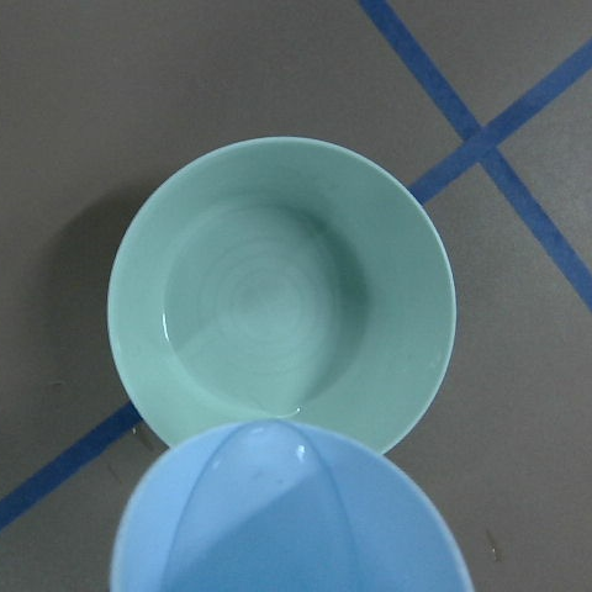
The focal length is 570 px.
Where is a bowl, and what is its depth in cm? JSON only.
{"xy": [283, 284], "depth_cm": 23.4}
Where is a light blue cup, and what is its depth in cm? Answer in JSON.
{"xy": [350, 535], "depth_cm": 18.1}
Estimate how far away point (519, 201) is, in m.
0.243
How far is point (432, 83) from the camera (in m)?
0.242
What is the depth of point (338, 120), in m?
0.240
